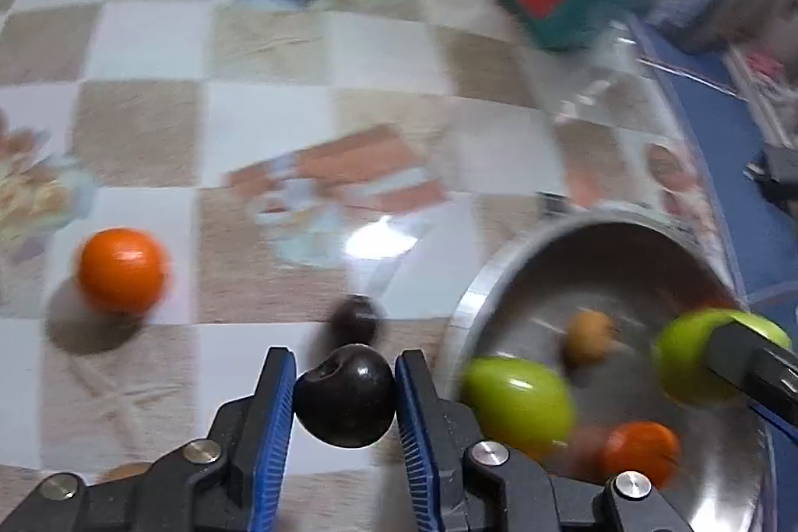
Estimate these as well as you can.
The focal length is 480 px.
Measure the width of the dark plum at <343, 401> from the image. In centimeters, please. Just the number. 2.7
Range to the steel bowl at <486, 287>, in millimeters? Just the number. 182
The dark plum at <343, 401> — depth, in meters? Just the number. 0.111
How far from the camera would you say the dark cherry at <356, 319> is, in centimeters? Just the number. 17.6
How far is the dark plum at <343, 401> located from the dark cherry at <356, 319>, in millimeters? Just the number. 65
